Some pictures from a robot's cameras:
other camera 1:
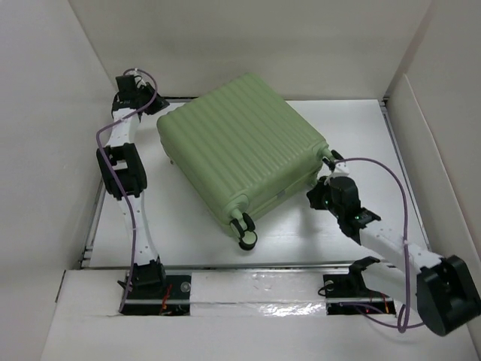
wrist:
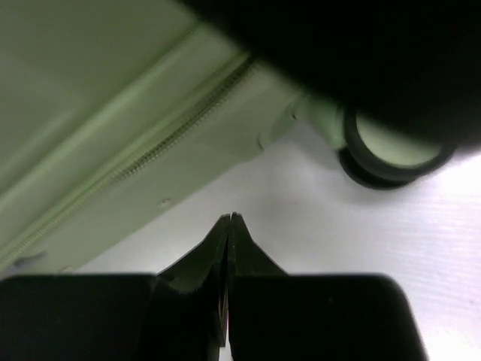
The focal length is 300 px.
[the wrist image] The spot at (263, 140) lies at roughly 21cm from the camera.
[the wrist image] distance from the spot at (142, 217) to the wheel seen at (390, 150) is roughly 18cm
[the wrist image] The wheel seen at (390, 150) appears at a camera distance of 16cm.
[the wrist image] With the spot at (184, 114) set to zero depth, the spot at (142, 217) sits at 10cm.
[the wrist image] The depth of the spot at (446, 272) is 17cm.
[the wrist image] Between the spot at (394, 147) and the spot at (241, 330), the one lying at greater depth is the spot at (394, 147).
